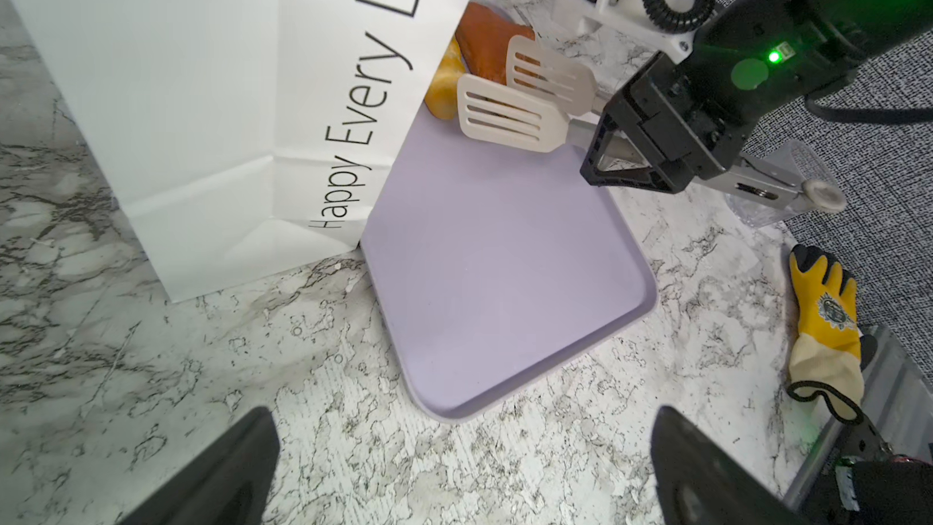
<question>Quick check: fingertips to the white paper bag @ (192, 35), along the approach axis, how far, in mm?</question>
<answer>Something like 49 mm.</answer>
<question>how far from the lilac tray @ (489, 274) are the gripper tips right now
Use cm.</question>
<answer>Roughly 22.2 cm.</answer>
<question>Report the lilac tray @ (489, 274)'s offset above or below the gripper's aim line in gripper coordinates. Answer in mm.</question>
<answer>Shift 97 mm down.</answer>
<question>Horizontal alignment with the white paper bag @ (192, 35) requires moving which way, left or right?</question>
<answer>The answer is left.</answer>
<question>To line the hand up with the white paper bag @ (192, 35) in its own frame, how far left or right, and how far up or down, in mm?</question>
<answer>Move 69 mm left and 81 mm up.</answer>
